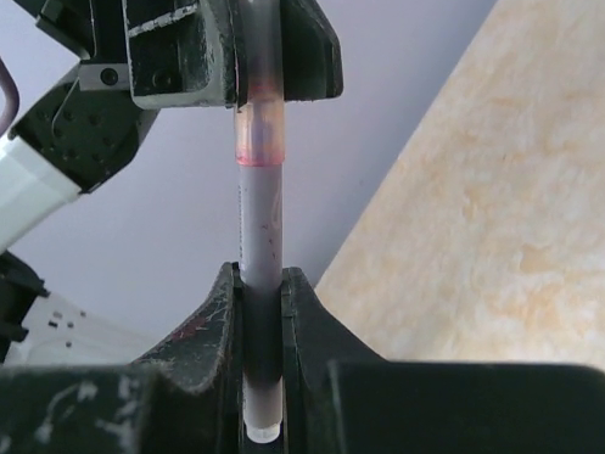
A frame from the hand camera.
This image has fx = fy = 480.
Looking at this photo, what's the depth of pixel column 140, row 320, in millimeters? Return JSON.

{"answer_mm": 779}

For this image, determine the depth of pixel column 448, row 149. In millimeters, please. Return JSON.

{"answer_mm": 600}

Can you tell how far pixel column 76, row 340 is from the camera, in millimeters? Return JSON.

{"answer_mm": 417}

